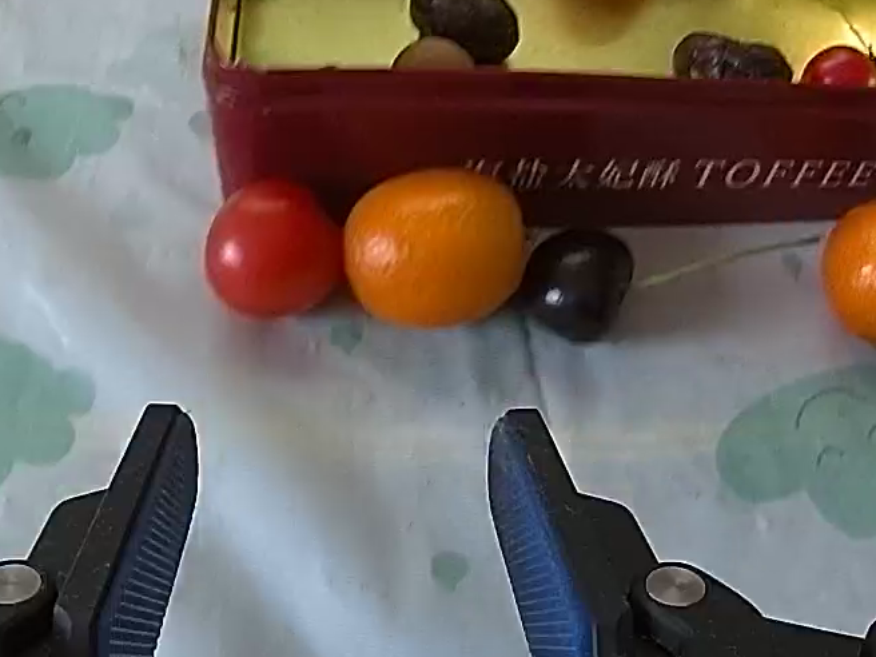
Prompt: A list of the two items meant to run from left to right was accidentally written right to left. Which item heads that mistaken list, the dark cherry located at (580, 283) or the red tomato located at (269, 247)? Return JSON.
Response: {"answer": "the dark cherry"}

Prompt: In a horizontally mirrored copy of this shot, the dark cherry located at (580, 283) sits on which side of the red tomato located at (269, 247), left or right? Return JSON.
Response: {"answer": "left"}

